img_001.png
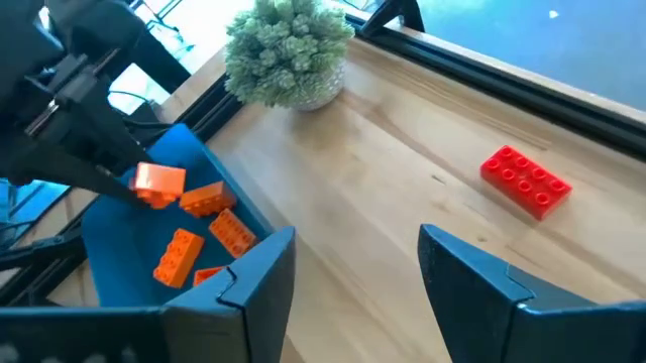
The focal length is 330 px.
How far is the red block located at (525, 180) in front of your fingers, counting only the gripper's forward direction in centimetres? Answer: 16.5
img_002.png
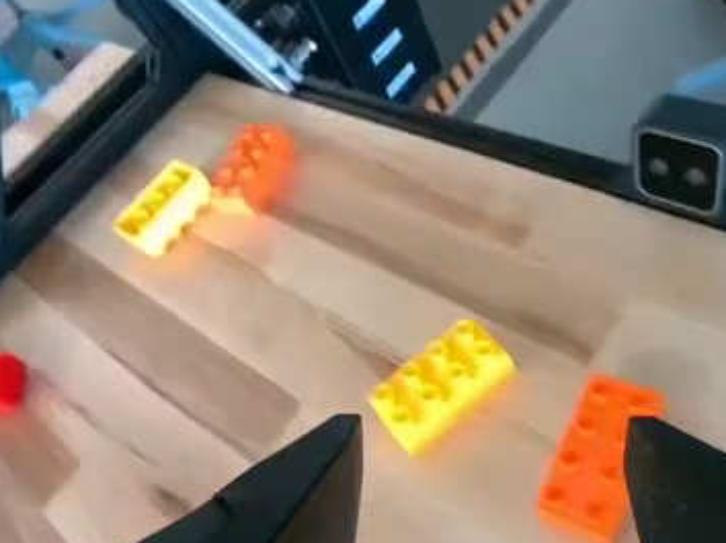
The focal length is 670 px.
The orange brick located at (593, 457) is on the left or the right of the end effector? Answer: right
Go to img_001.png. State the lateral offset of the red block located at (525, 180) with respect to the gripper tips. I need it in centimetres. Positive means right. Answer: 15.7
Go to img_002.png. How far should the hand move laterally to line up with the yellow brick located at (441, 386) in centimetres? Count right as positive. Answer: -1.2
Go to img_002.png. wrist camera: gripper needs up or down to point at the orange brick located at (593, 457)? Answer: down
